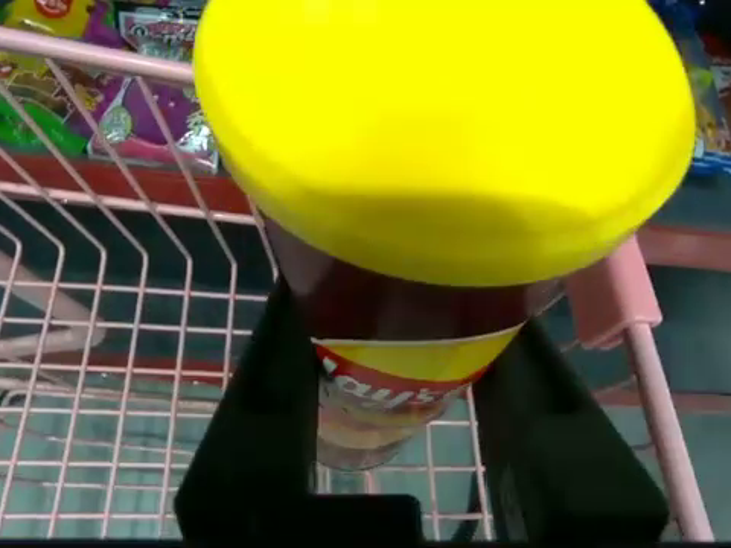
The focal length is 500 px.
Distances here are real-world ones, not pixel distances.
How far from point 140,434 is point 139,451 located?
0.087 ft

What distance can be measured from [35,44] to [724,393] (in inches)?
40.78

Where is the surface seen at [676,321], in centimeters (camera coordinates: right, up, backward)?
(55.3, -8.5, -87.7)

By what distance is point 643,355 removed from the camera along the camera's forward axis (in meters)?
0.152

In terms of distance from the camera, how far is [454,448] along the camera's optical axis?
33.69 inches

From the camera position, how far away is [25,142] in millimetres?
384

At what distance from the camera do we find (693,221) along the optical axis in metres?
0.464

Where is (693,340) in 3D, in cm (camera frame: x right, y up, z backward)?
(57.8, -11.7, -87.0)

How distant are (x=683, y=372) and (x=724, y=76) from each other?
0.519 m

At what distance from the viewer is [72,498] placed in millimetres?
724

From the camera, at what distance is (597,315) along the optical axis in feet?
0.549

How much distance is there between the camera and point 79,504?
0.721m

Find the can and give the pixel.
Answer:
[398, 379]

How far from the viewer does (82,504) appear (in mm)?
721

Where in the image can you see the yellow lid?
[445,130]
